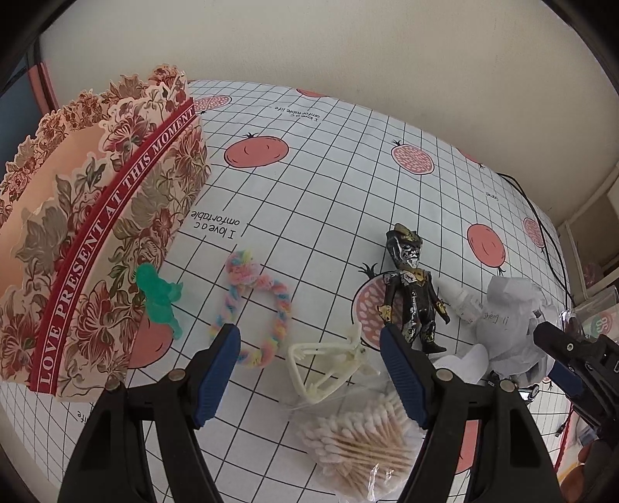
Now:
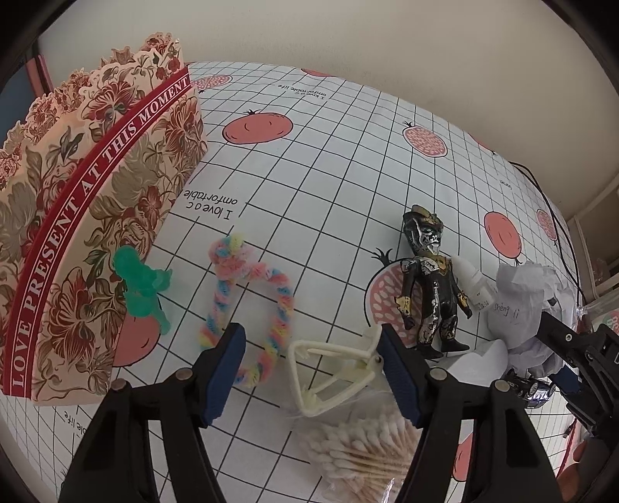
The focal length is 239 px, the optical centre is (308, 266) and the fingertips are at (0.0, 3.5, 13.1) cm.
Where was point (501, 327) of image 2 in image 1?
[490, 334]
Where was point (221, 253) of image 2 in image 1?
[236, 261]
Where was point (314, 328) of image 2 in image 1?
[307, 333]
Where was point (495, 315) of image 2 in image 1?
[485, 323]
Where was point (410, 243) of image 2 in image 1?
[392, 258]
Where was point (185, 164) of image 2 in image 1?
[191, 187]
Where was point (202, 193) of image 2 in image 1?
[207, 214]
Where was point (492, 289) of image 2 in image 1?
[475, 298]
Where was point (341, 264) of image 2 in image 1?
[330, 278]
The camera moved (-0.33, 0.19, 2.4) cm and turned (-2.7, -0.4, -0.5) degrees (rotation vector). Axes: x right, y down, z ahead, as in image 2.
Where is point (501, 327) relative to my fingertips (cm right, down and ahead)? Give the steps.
In image 1: (490, 334)
Lens distortion: too large to triangulate
Depth ~ 13.9 cm
Right of the camera ~ 15.4 cm
Down from the camera ~ 4.9 cm
From the fingertips = (right, down, depth) - fingertips = (15.4, 4.9, 13.9) - (0.0, 3.5, 13.1) = (15.4, 1.4, 0.8) cm
Between the fingers? no
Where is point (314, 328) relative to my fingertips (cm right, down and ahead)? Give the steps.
In image 1: (307, 333)
Lens distortion: small
Without the rotation = (307, 333) rotated by (2.7, 0.4, 0.5) degrees = (308, 321)
Disparity in y = 321 - 328 = -7 px, too small to triangulate
Depth ~ 14.1 cm
Right of the camera ~ 0.3 cm
Down from the camera ~ 3.8 cm
From the fingertips = (right, down, depth) - fingertips = (0.3, 3.8, 14.1) - (0.0, 3.5, 13.1) = (0.3, 0.3, 1.0) cm
Between the fingers? maybe
